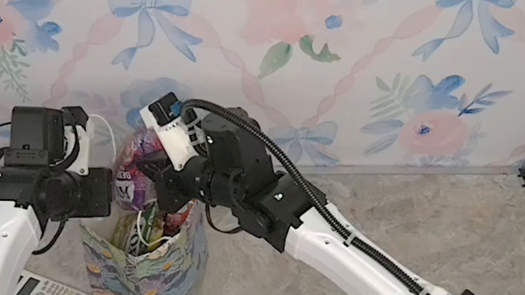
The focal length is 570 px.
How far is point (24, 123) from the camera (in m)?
0.641
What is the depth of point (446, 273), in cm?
107.1
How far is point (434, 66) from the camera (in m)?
1.065
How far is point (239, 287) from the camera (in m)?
1.050
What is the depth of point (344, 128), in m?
1.192
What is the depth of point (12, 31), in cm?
101.6
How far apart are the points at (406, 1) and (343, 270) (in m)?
0.604
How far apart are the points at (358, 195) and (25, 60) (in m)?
0.704
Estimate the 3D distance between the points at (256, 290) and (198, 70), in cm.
42.8
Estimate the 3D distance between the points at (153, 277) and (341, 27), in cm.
56.3
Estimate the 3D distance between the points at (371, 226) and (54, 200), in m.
0.703
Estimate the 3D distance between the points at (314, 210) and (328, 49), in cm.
52.7
